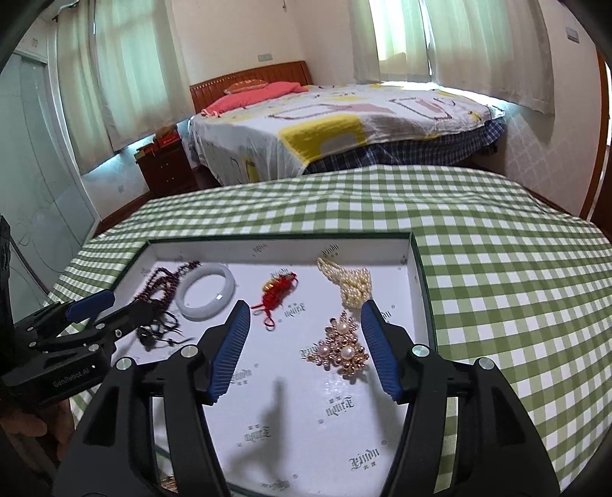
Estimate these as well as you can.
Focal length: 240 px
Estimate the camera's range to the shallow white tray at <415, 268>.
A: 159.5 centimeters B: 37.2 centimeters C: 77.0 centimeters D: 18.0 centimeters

D

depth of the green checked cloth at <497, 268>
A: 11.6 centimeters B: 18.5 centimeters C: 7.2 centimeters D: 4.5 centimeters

B

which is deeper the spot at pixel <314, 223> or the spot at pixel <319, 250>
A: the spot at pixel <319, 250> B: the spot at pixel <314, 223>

B

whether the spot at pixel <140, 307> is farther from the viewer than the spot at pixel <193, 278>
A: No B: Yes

A

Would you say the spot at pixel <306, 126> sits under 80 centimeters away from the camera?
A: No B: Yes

B

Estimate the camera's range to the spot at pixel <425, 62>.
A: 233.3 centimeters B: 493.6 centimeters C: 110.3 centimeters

C

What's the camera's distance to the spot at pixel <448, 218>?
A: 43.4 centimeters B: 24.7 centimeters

B

